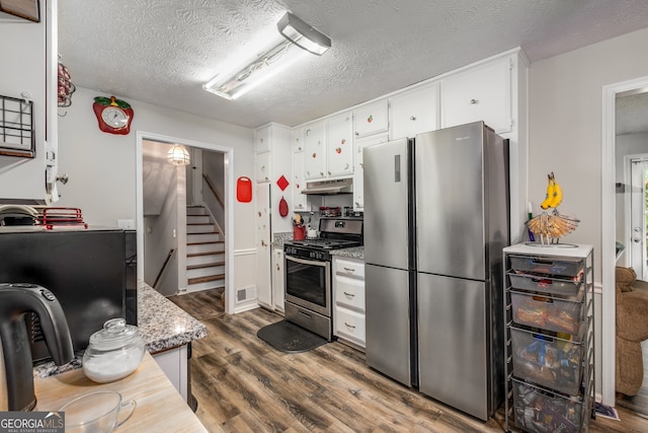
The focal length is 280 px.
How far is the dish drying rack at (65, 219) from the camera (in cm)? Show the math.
Edges: (37, 218), (83, 217)
Real size ≈ 21.4 cm
Size in the image = √((83 - 37)² + (218 - 217)²) = 46 px
Depth = focal length × real size / size in the image = 280 × 21.4 / 46 = 130.3 cm
